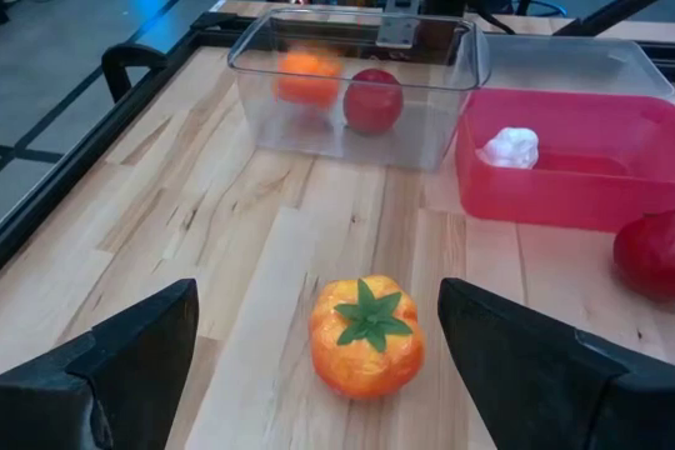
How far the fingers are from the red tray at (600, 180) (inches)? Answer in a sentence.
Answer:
Distance from the claw tips to the red tray at (600, 180) is estimated at 12.6 inches.
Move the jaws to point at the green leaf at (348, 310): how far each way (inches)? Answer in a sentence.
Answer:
For a straight-on approach to the green leaf at (348, 310), shift the end effector 1.2 inches right and 2.9 inches down.
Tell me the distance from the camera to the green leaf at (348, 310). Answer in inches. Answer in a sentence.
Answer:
The green leaf at (348, 310) is at a depth of 9.7 inches.
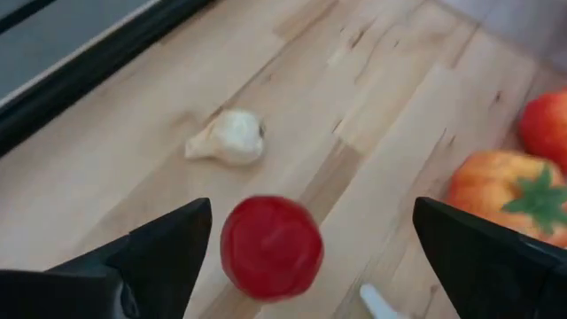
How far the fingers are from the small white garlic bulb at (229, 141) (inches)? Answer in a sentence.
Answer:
Distance from the claw tips to the small white garlic bulb at (229, 141) is estimated at 4.8 inches.
